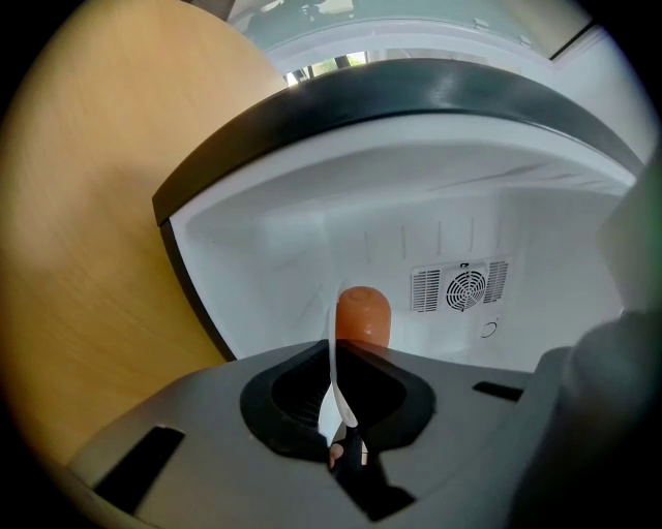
### Is point (278, 368) located more distant from the camera compared to the fan vent at pixel (461, 289)? (Y/N)
N

### Is point (193, 316) less than 18 centimetres from the camera? (Y/N)
Y

### i need the depth for point (455, 274)
Point (455, 274) lies at roughly 23.1 centimetres from the camera.

